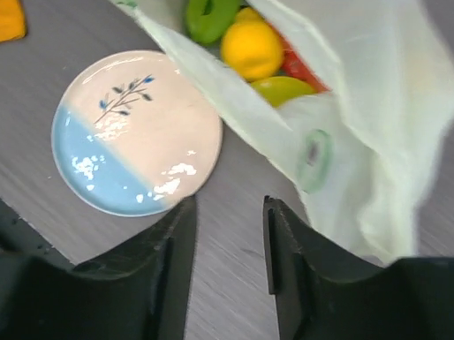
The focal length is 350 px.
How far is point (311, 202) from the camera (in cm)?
32.4
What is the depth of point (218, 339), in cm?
40.7
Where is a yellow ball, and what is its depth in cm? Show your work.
Location: (253, 48)
Endpoints: (228, 29), (278, 70)
Size in pixels = √((278 − 228)² + (70 − 29)²) = 65 px
True size ≈ 7.6 cm
Distance = focal length × true size ÷ size in pixels = 350 × 7.6 ÷ 65 = 40.9 cm
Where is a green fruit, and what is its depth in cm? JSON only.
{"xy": [212, 5], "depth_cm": 41.4}
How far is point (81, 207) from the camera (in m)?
0.425
